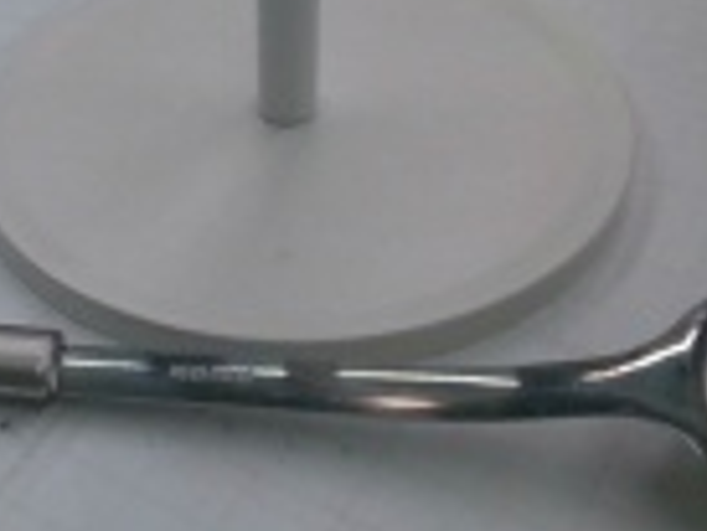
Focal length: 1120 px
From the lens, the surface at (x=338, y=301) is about 315 mm away.
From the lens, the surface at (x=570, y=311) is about 334 mm away.
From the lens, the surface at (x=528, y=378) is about 291 mm away.
